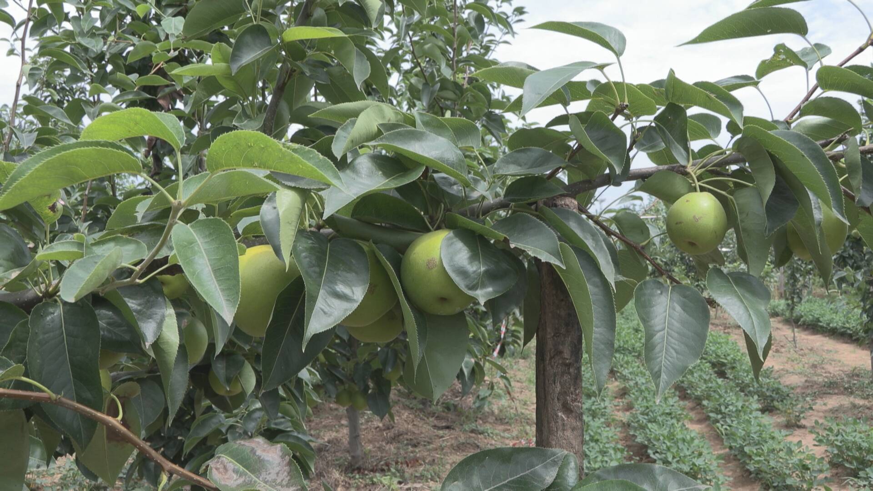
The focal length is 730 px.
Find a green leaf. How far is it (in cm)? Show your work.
Position in the image: (592, 308)
Endpoints: (574, 247), (602, 389)
Apparent size = sqrt((602 - 574)**2 + (389 - 247)**2) = 145 px
Real size ~ 12.6 cm
Depth = focal length * real size / apparent size = 730 * 12.6 / 145 = 63.4 cm
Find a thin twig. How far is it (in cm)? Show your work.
Position in the image: (629, 245)
Endpoints: (579, 206), (681, 283)
Apparent size = sqrt((681 - 579)**2 + (283 - 206)**2) = 128 px
Real size ~ 13.2 cm
Depth = focal length * real size / apparent size = 730 * 13.2 / 128 = 75.3 cm
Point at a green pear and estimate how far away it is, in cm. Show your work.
Position in the image: (260, 288)
Endpoints: (250, 334), (270, 246)
Apparent size = sqrt((270 - 250)**2 + (334 - 246)**2) = 90 px
Real size ~ 8.0 cm
Depth = focal length * real size / apparent size = 730 * 8.0 / 90 = 64.9 cm
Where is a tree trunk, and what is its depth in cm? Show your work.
Position in the image: (559, 363)
Endpoints: (554, 200), (580, 473)
Apparent size = sqrt((580 - 554)**2 + (473 - 200)**2) = 274 px
Real size ~ 27.1 cm
Depth = focal length * real size / apparent size = 730 * 27.1 / 274 = 72.2 cm
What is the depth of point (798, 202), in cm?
68.3
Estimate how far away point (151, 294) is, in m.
0.639
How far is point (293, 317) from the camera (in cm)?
63.2
